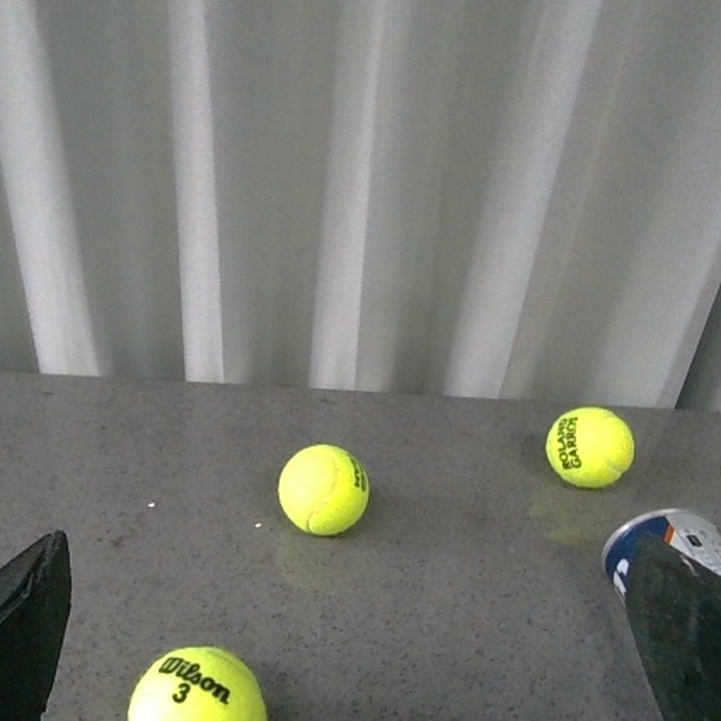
Projected onto the approach axis, the distance from the fingertips to the can comes to 23.7 centimetres.
To grasp the can, the jaws have to slide right.
